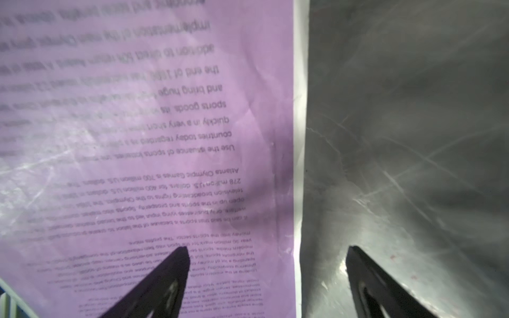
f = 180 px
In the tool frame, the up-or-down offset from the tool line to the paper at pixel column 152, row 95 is seven centimetres up.
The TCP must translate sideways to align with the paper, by five centimetres left.
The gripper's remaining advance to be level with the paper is two centimetres.
